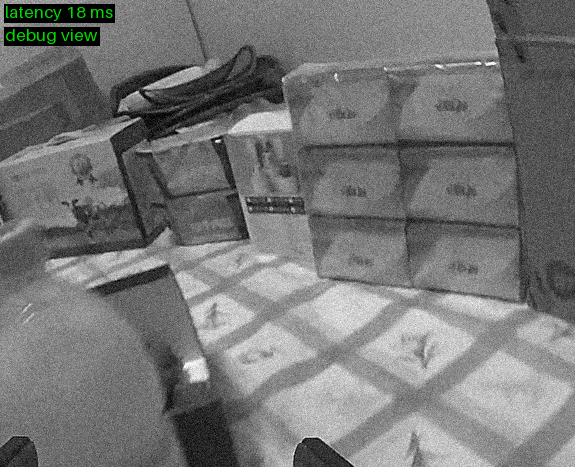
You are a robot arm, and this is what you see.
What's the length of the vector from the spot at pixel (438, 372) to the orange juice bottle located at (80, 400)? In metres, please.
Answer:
0.364 meters
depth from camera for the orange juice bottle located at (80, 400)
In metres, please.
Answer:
0.231 meters
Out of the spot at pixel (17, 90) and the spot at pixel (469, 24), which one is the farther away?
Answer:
the spot at pixel (17, 90)
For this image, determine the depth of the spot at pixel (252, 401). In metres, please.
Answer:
0.526 meters
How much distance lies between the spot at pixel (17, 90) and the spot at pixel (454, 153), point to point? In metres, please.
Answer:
1.311 meters
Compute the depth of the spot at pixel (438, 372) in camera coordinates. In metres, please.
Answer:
0.511 meters
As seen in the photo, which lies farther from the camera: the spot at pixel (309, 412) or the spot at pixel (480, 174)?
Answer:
the spot at pixel (480, 174)
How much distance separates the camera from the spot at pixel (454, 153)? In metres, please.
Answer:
0.578 meters
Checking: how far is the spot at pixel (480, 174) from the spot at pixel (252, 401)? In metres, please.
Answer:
0.316 meters
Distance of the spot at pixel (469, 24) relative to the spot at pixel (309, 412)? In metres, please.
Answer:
0.909 meters
